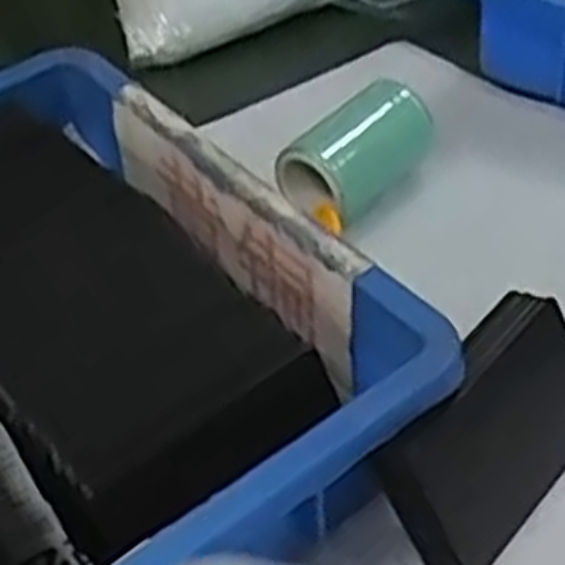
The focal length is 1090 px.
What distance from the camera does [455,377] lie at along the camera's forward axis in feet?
1.098

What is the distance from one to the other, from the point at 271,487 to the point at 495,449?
8.0 cm

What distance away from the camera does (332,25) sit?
0.582m

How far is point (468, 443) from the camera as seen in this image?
0.347m

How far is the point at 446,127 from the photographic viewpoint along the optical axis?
19.57 inches

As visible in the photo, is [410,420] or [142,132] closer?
[410,420]

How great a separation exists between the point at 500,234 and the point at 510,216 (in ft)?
0.033

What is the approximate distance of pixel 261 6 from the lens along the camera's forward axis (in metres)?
0.557

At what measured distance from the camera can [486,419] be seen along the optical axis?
35.1 cm

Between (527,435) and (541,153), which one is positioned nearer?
(527,435)

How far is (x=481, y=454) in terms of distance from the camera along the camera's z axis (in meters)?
0.348

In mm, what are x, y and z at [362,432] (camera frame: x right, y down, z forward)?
(24, 45, 324)

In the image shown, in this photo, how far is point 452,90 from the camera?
1.697ft

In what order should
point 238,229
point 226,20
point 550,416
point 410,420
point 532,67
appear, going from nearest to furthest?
point 410,420 → point 550,416 → point 238,229 → point 532,67 → point 226,20

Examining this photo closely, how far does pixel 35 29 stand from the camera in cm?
60.0

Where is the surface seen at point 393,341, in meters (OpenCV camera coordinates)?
(0.036, 0.019, 0.349)

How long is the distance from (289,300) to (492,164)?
0.435 feet

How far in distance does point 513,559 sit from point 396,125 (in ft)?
0.634

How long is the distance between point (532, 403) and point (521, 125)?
17.8cm

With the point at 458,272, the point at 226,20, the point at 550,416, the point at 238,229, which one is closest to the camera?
the point at 550,416

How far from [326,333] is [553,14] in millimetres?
189

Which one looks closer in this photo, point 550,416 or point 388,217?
point 550,416

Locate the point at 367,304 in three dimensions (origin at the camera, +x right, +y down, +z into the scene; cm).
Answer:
(2.8, 0.7, 35.5)
